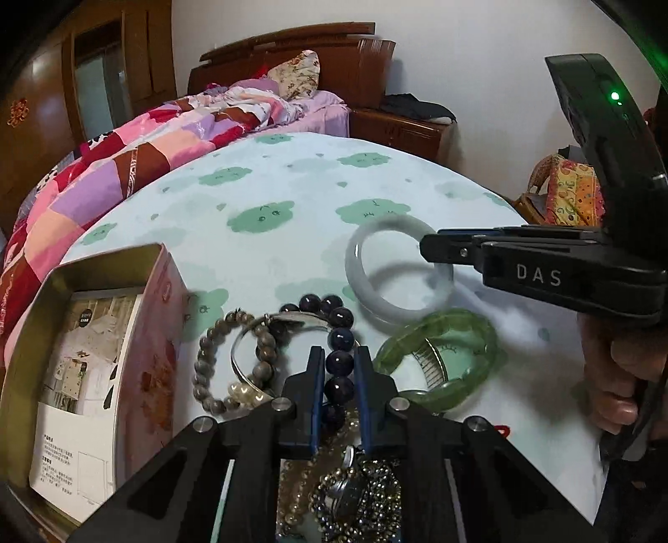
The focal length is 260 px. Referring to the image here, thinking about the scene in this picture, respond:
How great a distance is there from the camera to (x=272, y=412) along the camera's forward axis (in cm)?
7.2

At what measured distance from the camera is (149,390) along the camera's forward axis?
9.5 centimetres

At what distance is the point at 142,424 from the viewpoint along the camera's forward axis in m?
0.08

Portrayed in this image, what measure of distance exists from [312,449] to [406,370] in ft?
0.28

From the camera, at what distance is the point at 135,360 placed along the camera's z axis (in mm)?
89

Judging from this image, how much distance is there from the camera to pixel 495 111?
3.337 feet

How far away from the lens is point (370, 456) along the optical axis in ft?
0.21

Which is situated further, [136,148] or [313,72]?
[313,72]

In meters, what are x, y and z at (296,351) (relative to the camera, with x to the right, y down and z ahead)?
(-0.023, 0.037, 0.144)

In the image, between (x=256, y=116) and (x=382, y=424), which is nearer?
(x=382, y=424)

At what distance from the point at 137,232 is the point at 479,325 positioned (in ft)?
1.07

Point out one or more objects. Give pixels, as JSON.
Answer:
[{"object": "grey-brown bead bracelet", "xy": [217, 342]}, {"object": "silver bangle", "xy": [240, 346]}, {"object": "green bangle", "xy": [442, 329]}, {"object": "open pink tin", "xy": [138, 301]}, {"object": "dark purple bead bracelet", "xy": [339, 329]}, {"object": "pale white-grey bangle", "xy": [375, 287]}]

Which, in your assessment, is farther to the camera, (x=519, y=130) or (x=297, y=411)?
(x=519, y=130)

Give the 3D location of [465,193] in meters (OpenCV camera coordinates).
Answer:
(0.150, -0.110, 0.258)

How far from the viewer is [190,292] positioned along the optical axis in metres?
0.17

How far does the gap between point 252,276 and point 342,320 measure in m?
0.08

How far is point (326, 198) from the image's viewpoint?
0.25m

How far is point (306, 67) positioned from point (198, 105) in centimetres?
66.5
